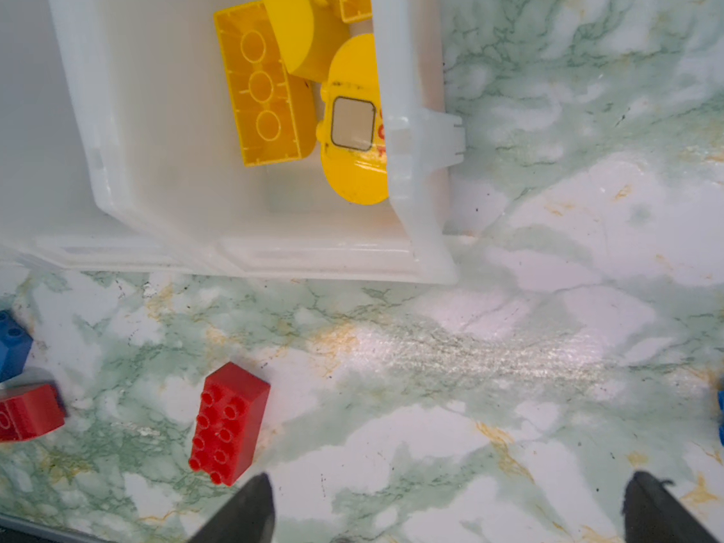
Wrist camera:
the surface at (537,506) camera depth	223 mm.
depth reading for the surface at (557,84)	168 mm.
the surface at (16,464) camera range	429 mm.
